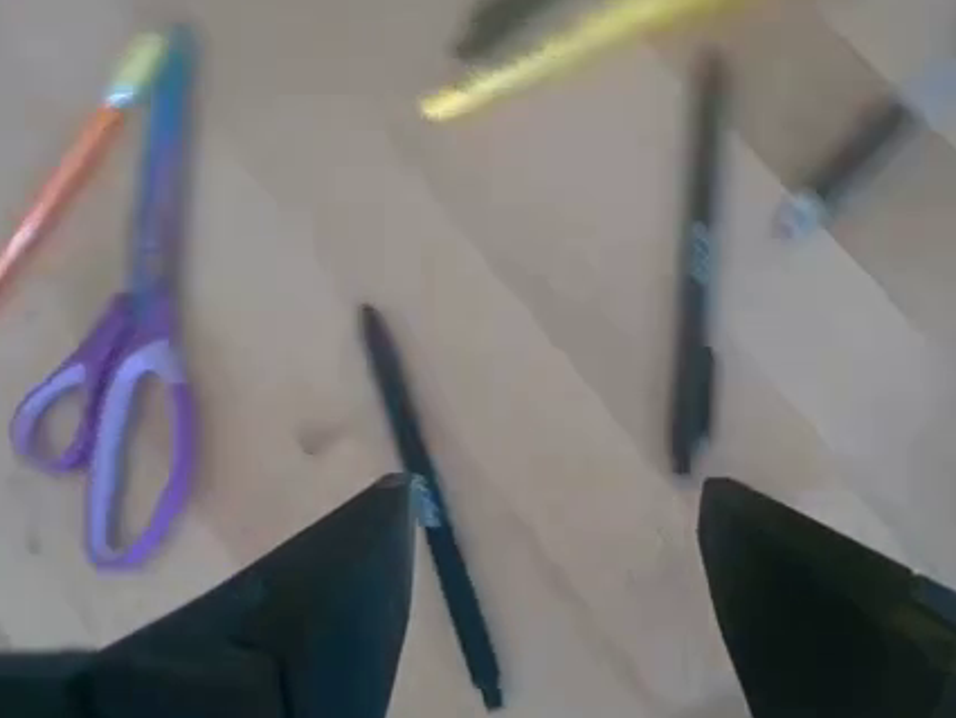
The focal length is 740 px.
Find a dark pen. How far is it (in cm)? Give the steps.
Location: (471, 626)
Endpoints: (366, 304), (496, 707)
Apparent span = √((496 - 366)² + (707 - 304)²) = 423 px
Actual span ≈ 14.8 cm
Distance from the camera = focal length · actual span / apparent span = 740 · 14.8 / 423 = 25.9 cm
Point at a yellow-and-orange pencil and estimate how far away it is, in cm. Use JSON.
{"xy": [140, 64], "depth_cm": 28.7}
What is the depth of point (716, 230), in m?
0.25
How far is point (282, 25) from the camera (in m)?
0.28
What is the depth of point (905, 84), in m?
0.24
